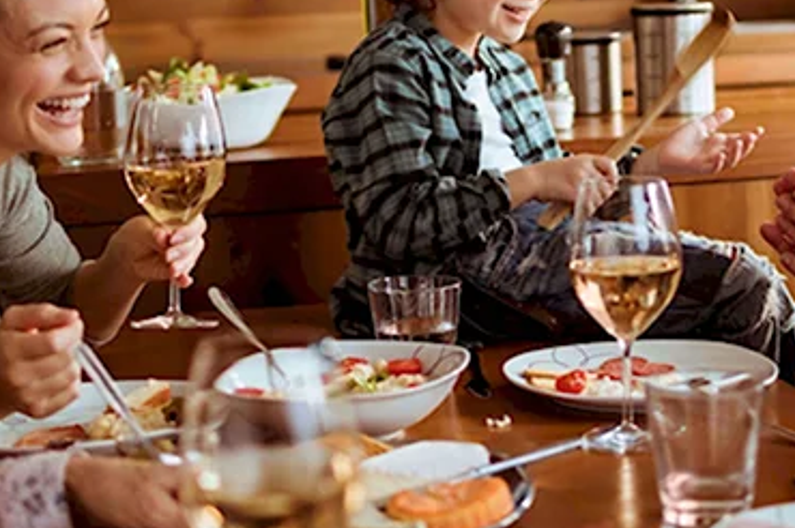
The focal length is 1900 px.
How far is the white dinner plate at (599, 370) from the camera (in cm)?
190.9
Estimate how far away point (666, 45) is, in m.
4.18
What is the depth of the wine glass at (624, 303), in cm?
166.6
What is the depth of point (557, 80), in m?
4.09
